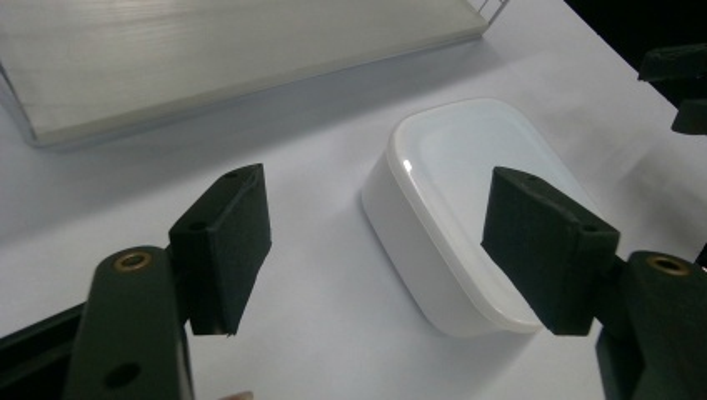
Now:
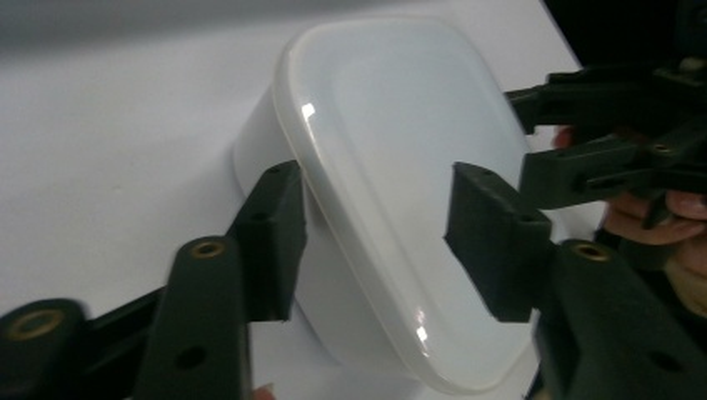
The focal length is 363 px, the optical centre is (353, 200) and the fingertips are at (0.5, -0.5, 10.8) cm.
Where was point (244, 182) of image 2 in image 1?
[371, 216]
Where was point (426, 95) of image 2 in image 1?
[484, 149]
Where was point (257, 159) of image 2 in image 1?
[378, 197]
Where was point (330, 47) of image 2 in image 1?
[419, 127]
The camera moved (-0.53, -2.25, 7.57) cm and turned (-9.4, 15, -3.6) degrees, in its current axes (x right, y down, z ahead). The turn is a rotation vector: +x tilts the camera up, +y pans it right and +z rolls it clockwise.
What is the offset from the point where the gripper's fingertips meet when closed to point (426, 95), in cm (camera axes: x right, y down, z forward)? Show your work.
Same point in image 1: (484, 149)
Lens distortion: small
Without the rotation = (484, 149) rotated by (9.4, -15, 3.6) degrees = (391, 96)
Parallax in x = 391 - 426 = -35 px
Pixels from centre = 391 - 353 = 38 px
Depth = (focal length × move right - pixels from centre × move ahead) / parallax = (363 × (-0.53) - 38 × 7.57) / (-35) = (-192.39 - 287.66) / (-35) = -480.05 / (-35) = 13.7 cm
Right of the camera = (x - centre x) × depth / focal length = (426 - 353) × 13.7 / 363 = 2.8 cm
Down from the camera = (y - centre y) × depth / focal length = (95 - 200) × 13.7 / 363 = -4.0 cm
From the fingertips = (right, down, depth) - fingertips = (2.8, -4.0, 13.7) - (0.5, -0.5, 10.8) = (2.3, -3.5, 2.9) cm
Would the fingertips close on that exact spot? no
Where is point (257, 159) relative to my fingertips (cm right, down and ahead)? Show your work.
Same point in image 1: (378, 197)
Lens distortion: small
Without the rotation = (378, 197) rotated by (9.4, -15, 3.6) degrees = (284, 135)
Parallax in x = 284 - 257 = 27 px
Pixels from centre = 284 - 353 = -69 px
Depth = (focal length × move right - pixels from centre × move ahead) / parallax = (363 × (-0.53) - (-69) × 7.57) / 27 = (-192.39 - (-522.33)) / 27 = 329.94 / 27 = 12.2 cm
Right of the camera = (x - centre x) × depth / focal length = (257 - 353) × 12.2 / 363 = -3.2 cm
Down from the camera = (y - centre y) × depth / focal length = (159 - 200) × 12.2 / 363 = -1.4 cm
From the fingertips = (right, down, depth) - fingertips = (-3.2, -1.4, 12.2) - (0.5, -0.5, 10.8) = (-3.7, -0.9, 1.4) cm
Would the fingertips close on that exact spot? no
